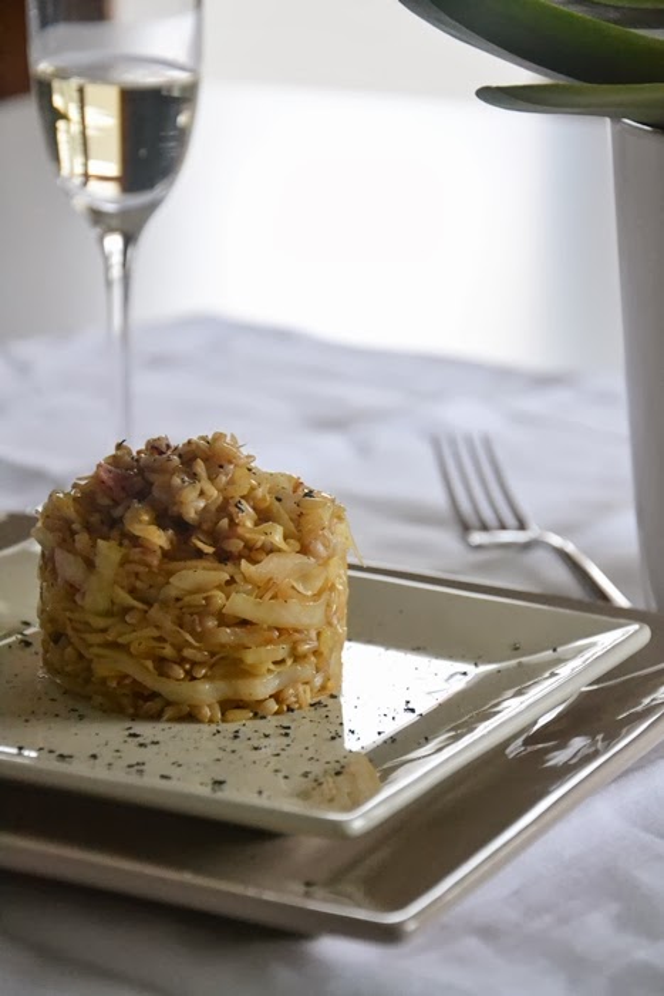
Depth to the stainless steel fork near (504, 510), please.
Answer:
85.0 centimeters from the camera.
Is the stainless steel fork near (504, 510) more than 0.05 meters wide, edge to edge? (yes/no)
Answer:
no
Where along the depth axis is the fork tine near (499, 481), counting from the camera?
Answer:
It's roughly 86.6 centimeters from the lens.
